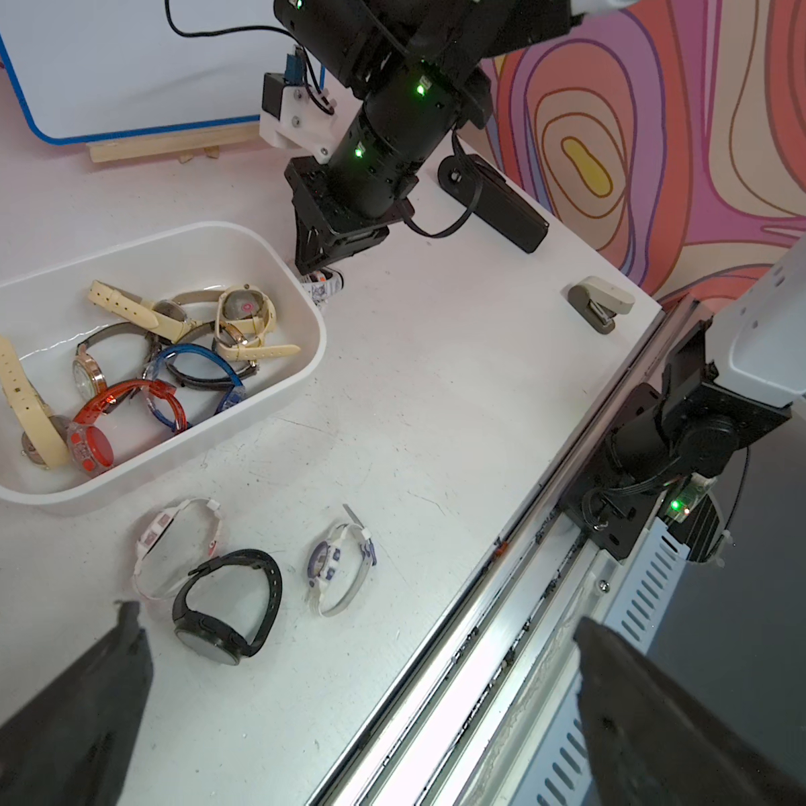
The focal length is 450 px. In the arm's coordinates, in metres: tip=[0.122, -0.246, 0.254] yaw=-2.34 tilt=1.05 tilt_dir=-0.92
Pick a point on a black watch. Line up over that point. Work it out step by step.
Black watch: pixel (204, 633)
Where the gripper would land: (265, 685)
Gap right in the picture ≈ -0.041 m
Gap up in the picture ≈ 0.024 m
Picture right, in the arm's axes = (cos(yaw), sin(yaw)) = (cos(-2.34), sin(-2.34)) = (-0.696, -0.718)
Picture up, in the arm's axes = (-sin(yaw), cos(yaw)) = (0.718, -0.696)
Move = gap right × picture right + gap up × picture up = -0.041 × (-0.696, -0.718) + 0.024 × (0.718, -0.696) = (0.046, 0.013) m
Goal = tip + move = (0.122, -0.246) + (0.046, 0.013) = (0.168, -0.233) m
Length of the move = √(0.046² + 0.013²) = 0.048 m
Lined up before moving (within 0.02 m)? 0.048 ≥ 0.02, so no
